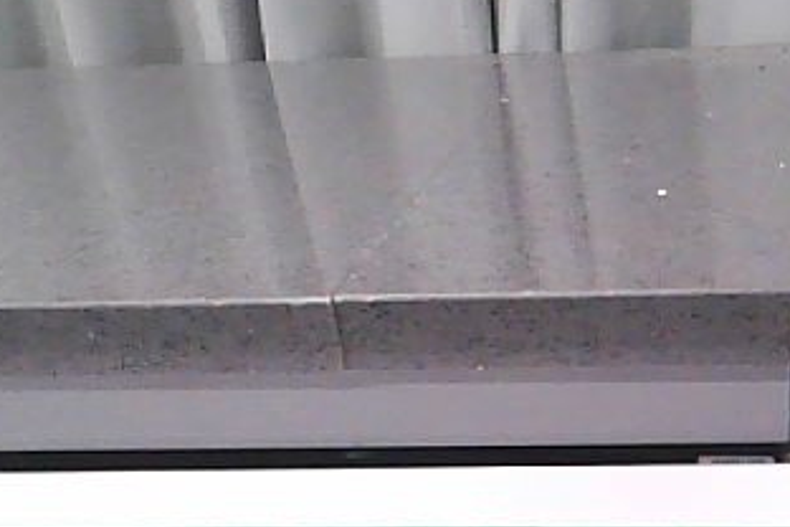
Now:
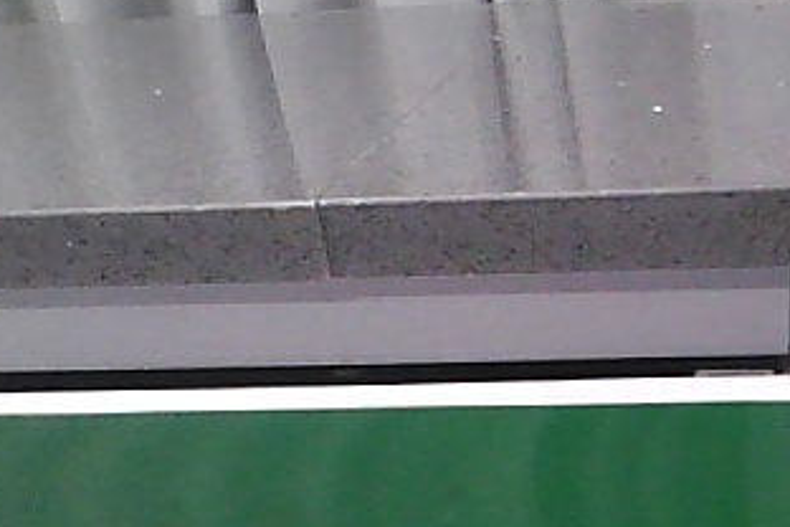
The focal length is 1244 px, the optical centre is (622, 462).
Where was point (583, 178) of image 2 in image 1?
[591, 274]
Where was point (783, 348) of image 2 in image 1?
[784, 436]
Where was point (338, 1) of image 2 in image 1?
[346, 47]
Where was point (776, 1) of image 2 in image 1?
[777, 61]
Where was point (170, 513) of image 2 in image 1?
out of view
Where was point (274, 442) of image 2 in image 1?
out of view
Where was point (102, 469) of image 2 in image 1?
out of view
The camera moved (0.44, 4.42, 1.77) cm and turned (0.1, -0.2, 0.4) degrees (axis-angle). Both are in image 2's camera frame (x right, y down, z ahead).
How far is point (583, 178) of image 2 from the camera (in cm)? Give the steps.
In image 1: (591, 274)
Lens distortion: small
Without the rotation = (591, 274) rotated by (-0.1, 0.2, -0.4) degrees = (594, 276)
Shift in y = 276 - 178 = 98 px
Pixels from centre = 276 - 462 = -186 px
Depth = (focal length × move down - pixels from centre × move ahead) / shift = (1244 × 4.42 - (-186) × 1.77) / 98 = (5498.48 - (-329.22)) / 98 = 5827.7 / 98 = 59.5 cm
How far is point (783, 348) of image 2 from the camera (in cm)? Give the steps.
In image 1: (784, 436)
Lens distortion: small
Without the rotation = (784, 436) rotated by (-0.1, 0.2, -0.4) degrees = (788, 437)
Shift in y = 437 - 348 = 89 px
Pixels from centre = 437 - 462 = -25 px
Depth = (focal length × move down - pixels from centre × move ahead) / shift = (1244 × 4.42 - (-25) × 1.77) / 89 = (5498.48 - (-44.25)) / 89 = 5542.73 / 89 = 62.3 cm
